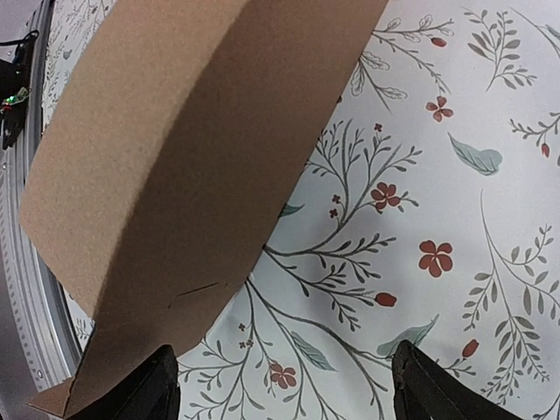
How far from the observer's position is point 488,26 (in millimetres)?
111

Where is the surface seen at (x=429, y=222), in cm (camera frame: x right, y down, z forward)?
(6.5, 0.6, 12.0)

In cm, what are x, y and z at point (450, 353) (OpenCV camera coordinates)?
(7.8, 6.6, 11.1)

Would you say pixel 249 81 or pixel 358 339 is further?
pixel 358 339

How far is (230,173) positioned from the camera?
0.085 meters

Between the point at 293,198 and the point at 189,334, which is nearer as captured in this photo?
the point at 189,334

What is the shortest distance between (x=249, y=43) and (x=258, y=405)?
16.9 centimetres

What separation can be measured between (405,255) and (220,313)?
0.310ft

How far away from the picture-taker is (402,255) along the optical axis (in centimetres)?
12.3

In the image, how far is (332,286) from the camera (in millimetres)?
134

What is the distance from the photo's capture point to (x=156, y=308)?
0.083 m

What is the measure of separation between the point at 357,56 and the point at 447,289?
11.7 cm

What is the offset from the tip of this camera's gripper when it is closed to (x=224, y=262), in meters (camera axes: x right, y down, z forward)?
(-0.023, -0.032, 0.020)

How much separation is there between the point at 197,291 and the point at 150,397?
0.044 meters

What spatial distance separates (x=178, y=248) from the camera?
0.079m

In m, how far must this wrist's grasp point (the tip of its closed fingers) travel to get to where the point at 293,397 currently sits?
0.063

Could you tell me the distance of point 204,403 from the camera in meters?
0.154

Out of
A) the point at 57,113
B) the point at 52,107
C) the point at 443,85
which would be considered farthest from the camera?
the point at 52,107

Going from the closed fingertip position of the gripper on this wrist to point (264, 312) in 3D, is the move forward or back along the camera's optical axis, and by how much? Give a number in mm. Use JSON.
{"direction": "forward", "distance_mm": 51}

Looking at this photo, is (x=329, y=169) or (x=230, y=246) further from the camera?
(x=329, y=169)

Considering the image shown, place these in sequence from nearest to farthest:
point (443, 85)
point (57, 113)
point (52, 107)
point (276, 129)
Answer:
point (57, 113) → point (276, 129) → point (443, 85) → point (52, 107)

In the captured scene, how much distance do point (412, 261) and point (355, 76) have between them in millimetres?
92

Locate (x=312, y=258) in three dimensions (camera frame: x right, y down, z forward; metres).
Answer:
(0.015, 0.023, 0.138)

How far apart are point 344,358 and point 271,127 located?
0.109 meters

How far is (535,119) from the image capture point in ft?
0.336

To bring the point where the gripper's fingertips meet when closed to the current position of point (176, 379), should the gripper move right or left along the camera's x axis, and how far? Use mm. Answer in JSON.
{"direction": "left", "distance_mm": 39}

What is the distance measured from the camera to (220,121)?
2.71 inches
